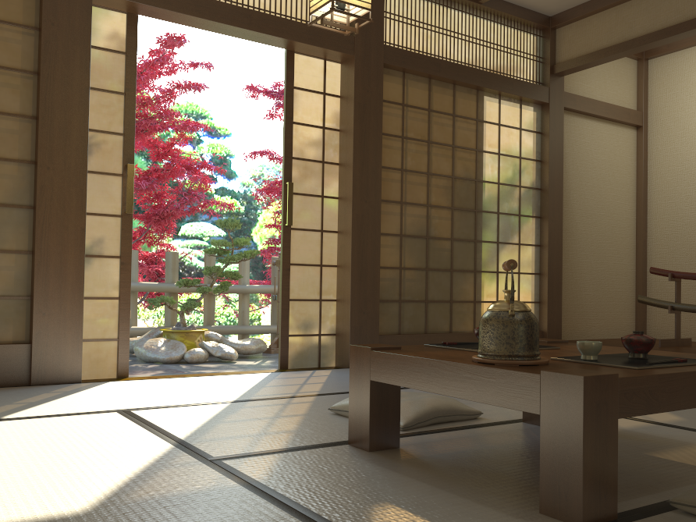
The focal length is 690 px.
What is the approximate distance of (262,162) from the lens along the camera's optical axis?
11342 mm

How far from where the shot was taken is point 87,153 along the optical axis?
3956 millimetres

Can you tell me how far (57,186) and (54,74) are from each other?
62 centimetres

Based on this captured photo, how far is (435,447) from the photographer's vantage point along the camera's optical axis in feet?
7.83

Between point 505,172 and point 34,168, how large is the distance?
12.0ft

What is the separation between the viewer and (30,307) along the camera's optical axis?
3857mm

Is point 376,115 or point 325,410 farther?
point 376,115

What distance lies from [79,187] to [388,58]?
243 centimetres

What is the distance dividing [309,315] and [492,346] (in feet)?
10.1

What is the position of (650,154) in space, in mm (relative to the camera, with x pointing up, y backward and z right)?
(1056, -6798, 2987)

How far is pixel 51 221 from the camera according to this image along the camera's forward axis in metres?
3.85

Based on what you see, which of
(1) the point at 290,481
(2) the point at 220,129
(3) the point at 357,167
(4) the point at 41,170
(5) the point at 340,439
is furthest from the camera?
(2) the point at 220,129

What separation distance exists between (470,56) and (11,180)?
363 cm

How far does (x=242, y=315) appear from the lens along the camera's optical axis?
24.4ft

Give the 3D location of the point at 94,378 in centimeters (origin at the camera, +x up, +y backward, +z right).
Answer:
(-70, -414, -151)

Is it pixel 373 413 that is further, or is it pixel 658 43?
pixel 658 43

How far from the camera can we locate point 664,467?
2.15m

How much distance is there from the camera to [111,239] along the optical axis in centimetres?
421

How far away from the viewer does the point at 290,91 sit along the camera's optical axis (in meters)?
4.89

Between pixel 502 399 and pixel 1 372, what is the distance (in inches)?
117

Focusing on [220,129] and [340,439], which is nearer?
[340,439]

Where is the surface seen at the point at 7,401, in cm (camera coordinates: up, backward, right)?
(-65, -322, -158)

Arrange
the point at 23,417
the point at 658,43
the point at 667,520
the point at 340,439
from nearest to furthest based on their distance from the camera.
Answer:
the point at 667,520 → the point at 340,439 → the point at 23,417 → the point at 658,43
